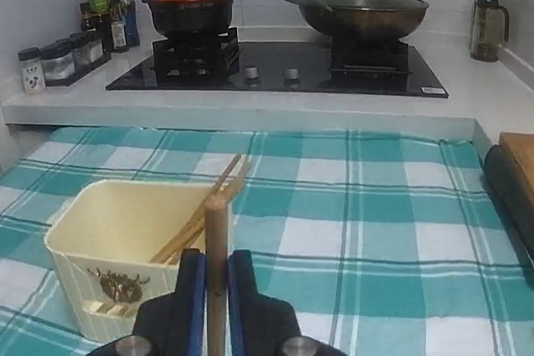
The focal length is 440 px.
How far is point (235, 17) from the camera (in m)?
1.327
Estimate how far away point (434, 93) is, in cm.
79.9
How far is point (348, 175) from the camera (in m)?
0.673
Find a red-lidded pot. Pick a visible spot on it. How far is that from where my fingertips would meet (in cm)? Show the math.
Where the fingertips would meet: at (216, 266), depth ~ 12.9 cm
Red-lidded pot: at (191, 11), depth ~ 100.5 cm
Forward = object depth - fingertip depth = 100.5 - 12.9 = 87.6 cm
Right of the fingertips ~ -5.3 cm
Down from the fingertips ~ -35.4 cm
Straight-line distance = sqrt(forward**2 + right**2 + down**2) = sqrt(87.6**2 + (-5.3)**2 + (-35.4)**2) = 94.6 cm
